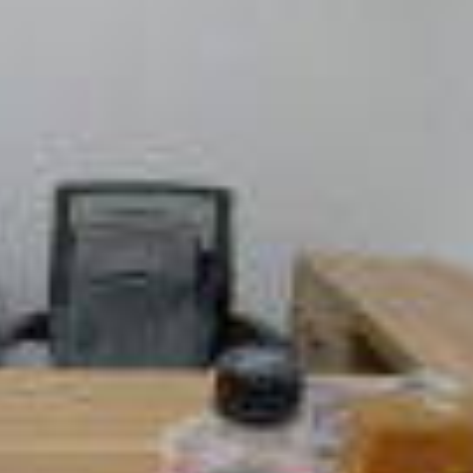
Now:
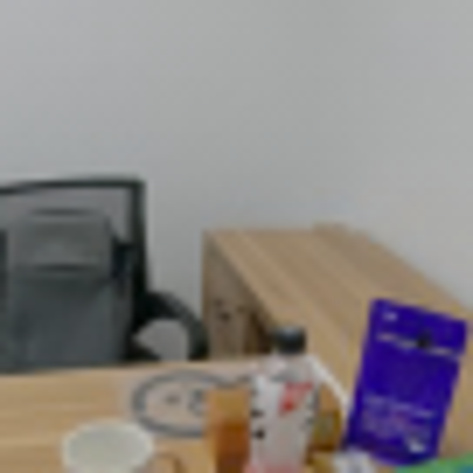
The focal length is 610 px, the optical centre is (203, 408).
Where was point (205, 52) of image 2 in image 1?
[299, 66]
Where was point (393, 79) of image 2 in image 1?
out of view
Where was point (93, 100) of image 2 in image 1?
[178, 107]
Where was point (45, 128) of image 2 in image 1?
[124, 133]
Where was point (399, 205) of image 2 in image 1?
out of view
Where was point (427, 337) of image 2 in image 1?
out of view
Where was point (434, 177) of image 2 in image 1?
out of view
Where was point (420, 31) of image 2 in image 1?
out of view
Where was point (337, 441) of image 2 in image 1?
out of view
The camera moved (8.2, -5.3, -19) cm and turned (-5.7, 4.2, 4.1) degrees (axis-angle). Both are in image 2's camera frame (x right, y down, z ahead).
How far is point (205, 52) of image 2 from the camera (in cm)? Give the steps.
In image 1: (299, 66)
Lens distortion: too large to triangulate
Depth ~ 163.0 cm
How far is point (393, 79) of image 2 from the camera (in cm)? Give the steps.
In image 1: out of view, so can't triangulate
Depth ~ 135.6 cm
